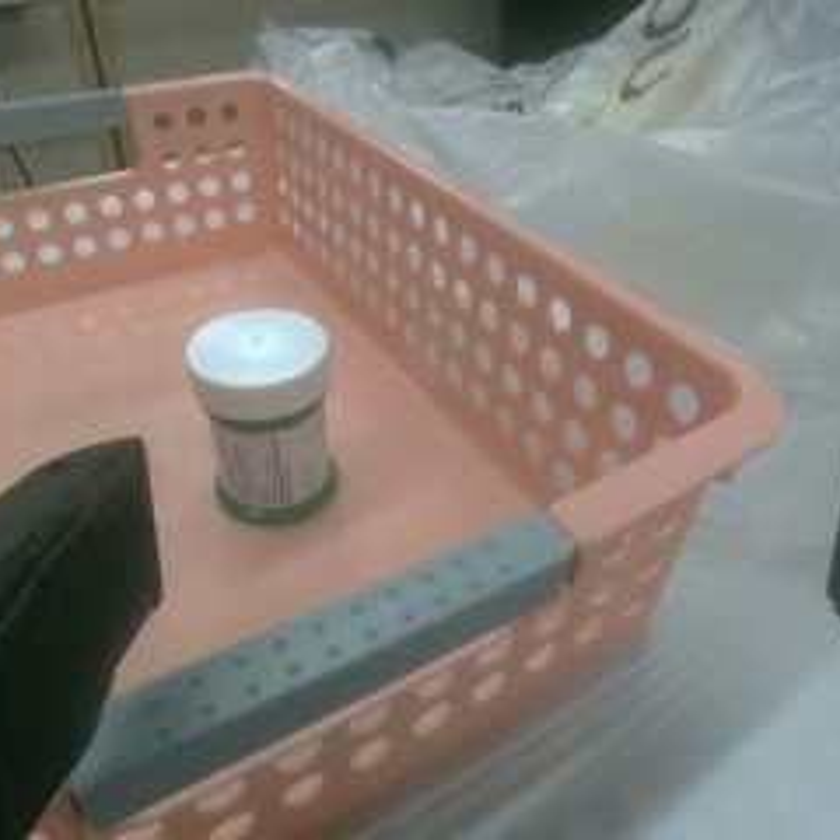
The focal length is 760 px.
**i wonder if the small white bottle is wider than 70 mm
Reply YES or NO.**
NO

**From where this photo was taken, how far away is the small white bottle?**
about 213 mm

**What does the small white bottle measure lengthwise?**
about 65 mm

